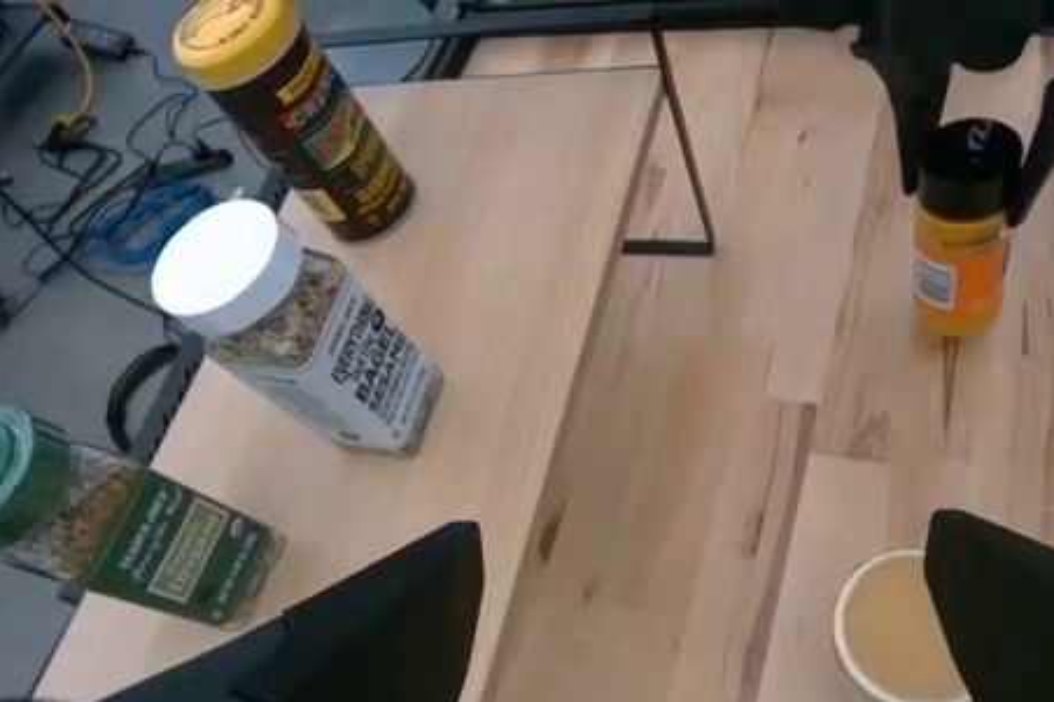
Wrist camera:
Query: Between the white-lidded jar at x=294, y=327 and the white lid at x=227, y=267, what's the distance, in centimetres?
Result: 2.6cm
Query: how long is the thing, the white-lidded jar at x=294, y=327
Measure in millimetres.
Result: 110mm
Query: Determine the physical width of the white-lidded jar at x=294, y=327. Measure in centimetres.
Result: 5.2cm
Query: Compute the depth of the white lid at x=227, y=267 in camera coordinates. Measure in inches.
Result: 9.0in
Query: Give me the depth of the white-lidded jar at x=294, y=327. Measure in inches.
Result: 9.6in
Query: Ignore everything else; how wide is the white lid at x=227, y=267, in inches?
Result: 1.6in
